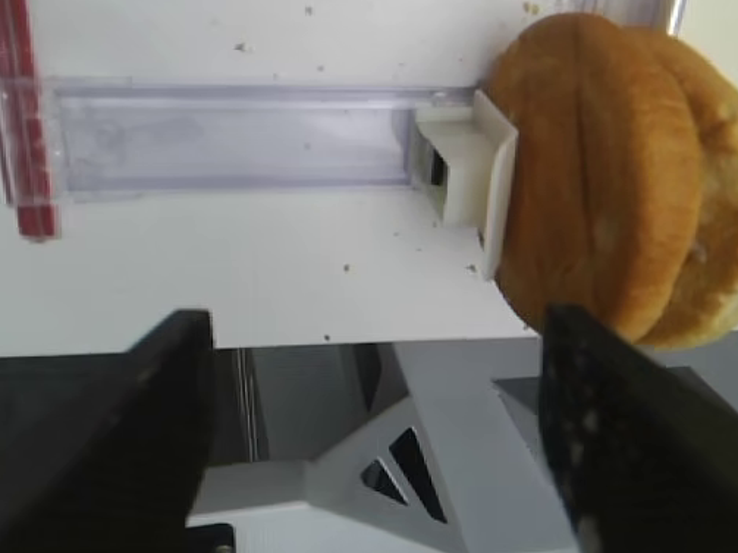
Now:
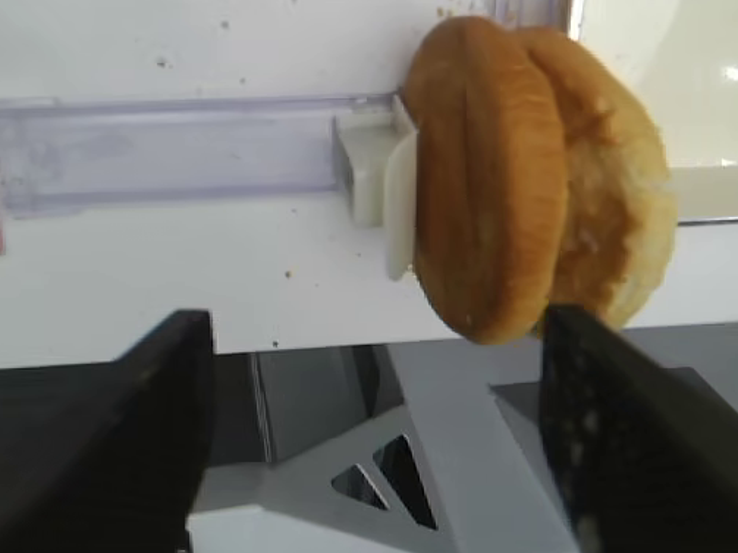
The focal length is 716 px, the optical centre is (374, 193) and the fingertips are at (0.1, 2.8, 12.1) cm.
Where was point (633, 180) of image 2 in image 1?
out of view
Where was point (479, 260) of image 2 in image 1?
[592, 267]
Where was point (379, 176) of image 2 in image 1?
[481, 175]
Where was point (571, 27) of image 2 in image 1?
[670, 26]
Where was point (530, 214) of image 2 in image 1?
[664, 223]
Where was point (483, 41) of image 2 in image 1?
[604, 40]
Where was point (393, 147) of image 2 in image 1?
[498, 145]
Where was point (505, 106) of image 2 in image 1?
[639, 110]
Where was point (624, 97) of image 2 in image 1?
out of view
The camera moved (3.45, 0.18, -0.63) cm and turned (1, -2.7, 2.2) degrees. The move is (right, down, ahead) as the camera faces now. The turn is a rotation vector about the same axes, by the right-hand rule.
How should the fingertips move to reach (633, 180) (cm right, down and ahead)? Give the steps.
Match in image 1: out of view, so can't triangulate
Depth ≈ 16.7 cm
Right of the camera = (x - centre x) × depth / focal length = (633 - 374) × 16.7 / 716 = 6.0 cm
Down from the camera = (y - centre y) × depth / focal length = (180 - 193) × 16.7 / 716 = -0.3 cm
From the fingertips = (right, down, depth) - fingertips = (6.0, -0.3, 16.7) - (0.1, 2.8, 12.1) = (5.9, -3.1, 4.6) cm
Would closing now pinch that exact spot? no
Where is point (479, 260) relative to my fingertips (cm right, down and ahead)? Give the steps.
Match in image 1: (592, 267)
Lens distortion: small
Corrected for the turn = (592, 267) rotated by (-1, 2.7, -2.2) degrees = (633, 272)
Shift in x = 633 - 479 = 154 px
Pixels from centre = 633 - 374 = 259 px
Depth = (focal length × move right - pixels from centre × move ahead) / shift = (716 × 3.45 - 259 × (-0.63)) / 154 = (2470.2 - (-163.17)) / 154 = 2633.37 / 154 = 17.1 cm
Right of the camera = (x - centre x) × depth / focal length = (479 - 374) × 17.1 / 716 = 2.5 cm
Down from the camera = (y - centre y) × depth / focal length = (260 - 193) × 17.1 / 716 = 1.6 cm
From the fingertips = (right, down, depth) - fingertips = (2.5, 1.6, 17.1) - (0.1, 2.8, 12.1) = (2.4, -1.2, 5.0) cm
Would closing now pinch that exact spot? no
